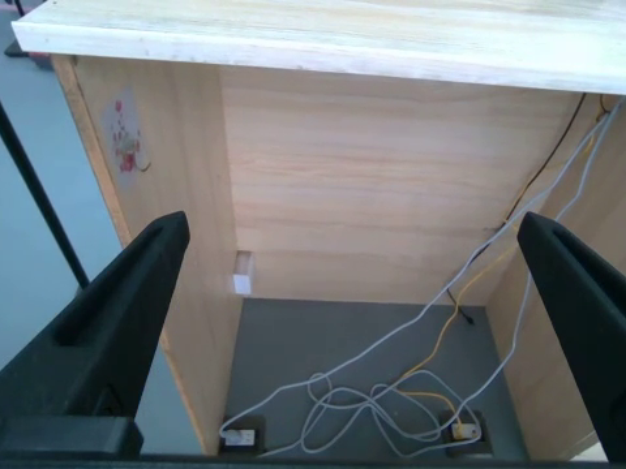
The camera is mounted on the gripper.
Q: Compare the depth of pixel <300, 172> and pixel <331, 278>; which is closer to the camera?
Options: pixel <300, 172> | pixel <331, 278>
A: pixel <300, 172>
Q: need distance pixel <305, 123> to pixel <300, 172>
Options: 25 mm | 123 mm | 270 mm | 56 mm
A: 123 mm
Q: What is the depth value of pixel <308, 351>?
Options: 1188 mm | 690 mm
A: 1188 mm
